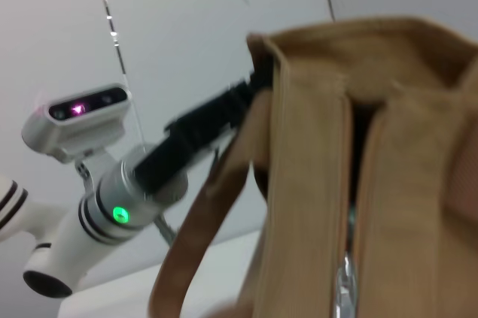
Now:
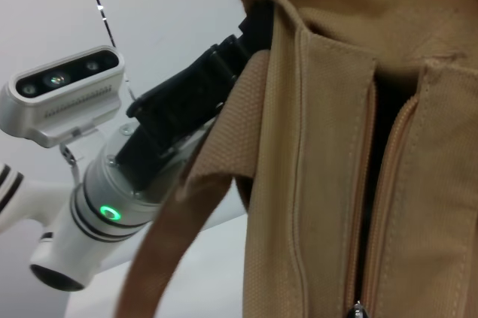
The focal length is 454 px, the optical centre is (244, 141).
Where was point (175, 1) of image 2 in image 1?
[180, 39]
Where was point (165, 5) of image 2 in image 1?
[171, 42]
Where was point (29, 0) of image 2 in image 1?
[46, 28]
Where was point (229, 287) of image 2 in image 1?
[215, 307]
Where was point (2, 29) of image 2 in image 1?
[18, 53]
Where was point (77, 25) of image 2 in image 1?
[88, 55]
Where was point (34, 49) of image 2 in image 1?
[46, 73]
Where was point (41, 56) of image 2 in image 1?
[52, 81]
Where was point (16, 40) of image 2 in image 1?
[30, 64]
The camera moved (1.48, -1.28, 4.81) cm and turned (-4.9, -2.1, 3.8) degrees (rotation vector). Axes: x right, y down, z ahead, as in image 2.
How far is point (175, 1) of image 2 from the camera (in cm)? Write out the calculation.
Same point in image 1: (180, 39)
Lens distortion: small
With the camera's turn undone = (180, 39) rotated by (4.9, 2.1, -3.8) degrees = (188, 2)
Parallax in x = 188 - 175 = 13 px
Pixels from centre = 188 - 244 = -56 px
Depth = (focal length * move right - pixels from centre * move ahead) / parallax = (454 * 1.48 - (-56) * 4.81) / 13 = (671.92 - (-269.36)) / 13 = 941.28 / 13 = 72.4 cm
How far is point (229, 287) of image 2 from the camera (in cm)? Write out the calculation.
Same point in image 1: (215, 307)
Lens distortion: small
With the camera's turn undone = (215, 307) rotated by (4.9, 2.1, -3.8) degrees = (242, 265)
Parallax in y = 265 - 287 = -22 px
Pixels from centre = 265 - 141 = 124 px
Depth = (focal length * move down - pixels from centre * move ahead) / parallax = (454 * (-1.28) - 124 * 4.81) / (-22) = (-581.12 - 596.44) / (-22) = -1177.56 / (-22) = 53.5 cm
